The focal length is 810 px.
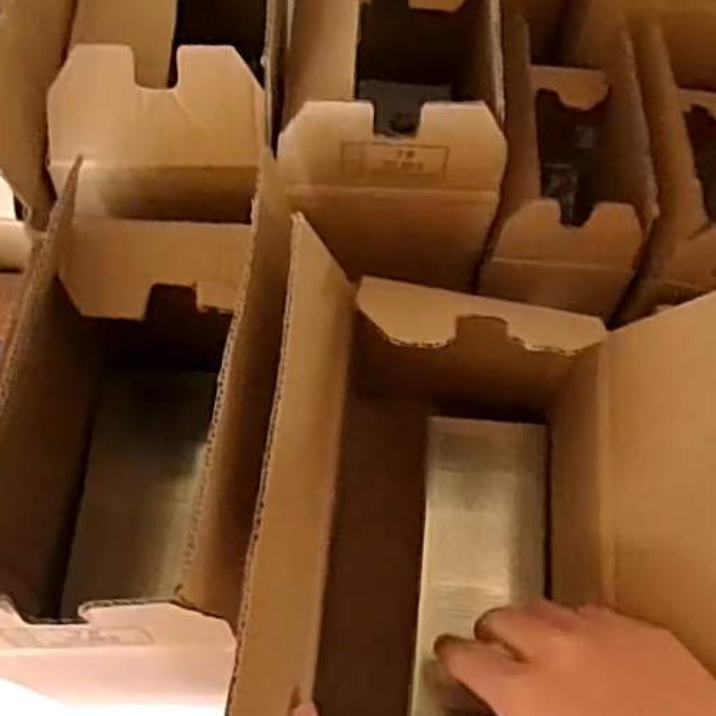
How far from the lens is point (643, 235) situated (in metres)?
0.477

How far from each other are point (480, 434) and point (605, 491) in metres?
0.120

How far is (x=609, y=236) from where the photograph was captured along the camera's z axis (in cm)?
47.8

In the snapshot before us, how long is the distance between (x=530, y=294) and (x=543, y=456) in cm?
10.2

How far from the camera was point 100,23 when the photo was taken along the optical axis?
0.524 metres

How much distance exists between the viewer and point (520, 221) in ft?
1.555

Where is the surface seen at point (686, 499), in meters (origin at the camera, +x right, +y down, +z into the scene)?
(0.141, 0.061, 0.342)

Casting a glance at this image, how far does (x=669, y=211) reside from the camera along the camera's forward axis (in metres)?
0.481

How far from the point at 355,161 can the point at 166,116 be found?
11.6 cm

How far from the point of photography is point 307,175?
44.9cm

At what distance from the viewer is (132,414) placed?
553mm

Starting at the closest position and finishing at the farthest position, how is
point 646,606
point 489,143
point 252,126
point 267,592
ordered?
point 267,592 < point 646,606 < point 489,143 < point 252,126

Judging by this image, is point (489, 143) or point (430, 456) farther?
point (430, 456)

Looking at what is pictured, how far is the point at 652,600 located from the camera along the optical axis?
0.340 metres

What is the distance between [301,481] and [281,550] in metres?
0.037

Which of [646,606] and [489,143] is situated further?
[489,143]

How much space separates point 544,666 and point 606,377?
0.500 ft

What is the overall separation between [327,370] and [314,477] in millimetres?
53

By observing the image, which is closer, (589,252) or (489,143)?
(489,143)

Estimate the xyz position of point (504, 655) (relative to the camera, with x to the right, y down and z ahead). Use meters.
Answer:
(0.061, 0.123, 0.325)

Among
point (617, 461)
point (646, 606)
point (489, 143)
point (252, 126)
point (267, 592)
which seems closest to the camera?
point (267, 592)

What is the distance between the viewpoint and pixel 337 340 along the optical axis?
402 mm

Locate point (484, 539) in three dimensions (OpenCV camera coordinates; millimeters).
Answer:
(74, 107, 467)
